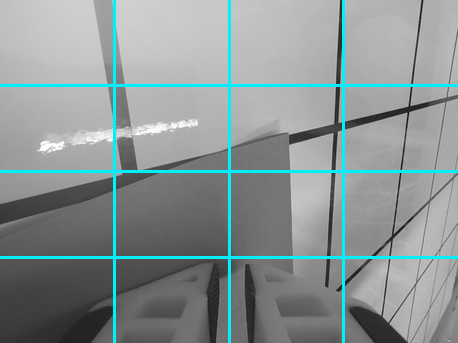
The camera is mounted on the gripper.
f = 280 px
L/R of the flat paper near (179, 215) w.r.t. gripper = Left.
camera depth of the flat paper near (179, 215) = 8.0 cm.
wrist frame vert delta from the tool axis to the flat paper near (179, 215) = Up by 2.6 cm.
